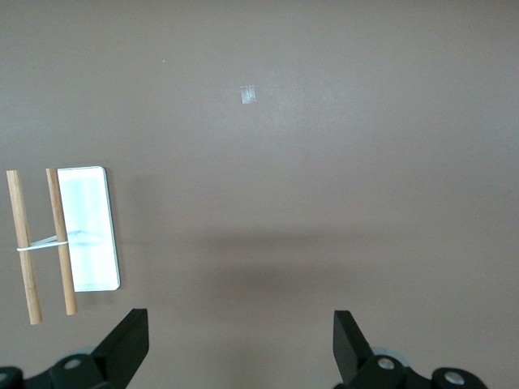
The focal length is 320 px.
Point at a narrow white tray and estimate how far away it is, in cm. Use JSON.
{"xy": [85, 198], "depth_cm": 59.4}
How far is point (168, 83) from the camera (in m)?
0.563
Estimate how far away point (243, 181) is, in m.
0.576
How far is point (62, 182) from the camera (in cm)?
59.3
